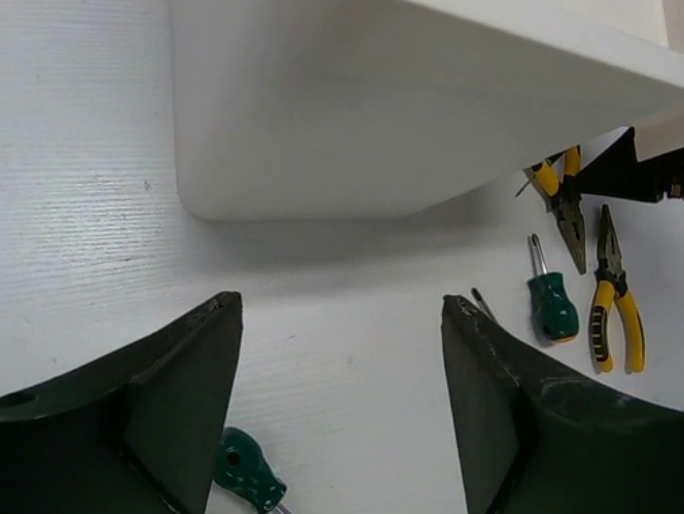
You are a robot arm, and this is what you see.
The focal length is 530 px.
Input: If horizontal pixel positions are counted from the image's right edge, is the green handle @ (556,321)'s value smaller or larger than the gripper's?
A. smaller
B. larger
Output: A
Input: Which way should the green handle slide to get closer to the centre of the photo, left or right?
A. left
B. right
Output: A
